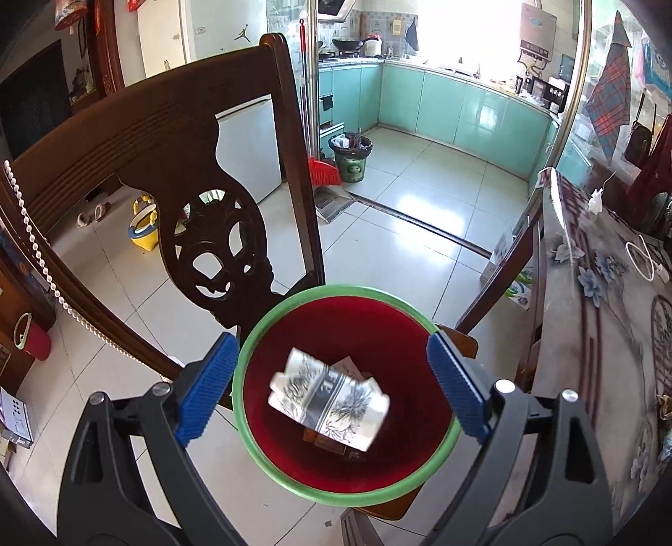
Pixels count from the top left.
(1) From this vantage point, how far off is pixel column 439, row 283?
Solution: Approximately 115.0 centimetres.
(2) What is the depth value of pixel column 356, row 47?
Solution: Approximately 176.1 centimetres.
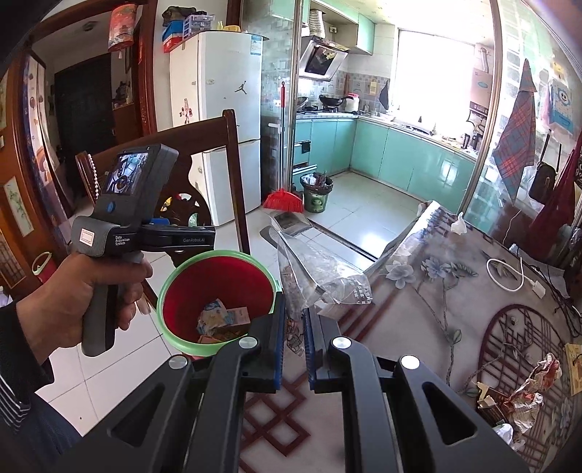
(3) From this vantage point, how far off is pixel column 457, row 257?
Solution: Approximately 39.1 centimetres.
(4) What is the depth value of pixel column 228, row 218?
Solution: Approximately 173.2 centimetres.
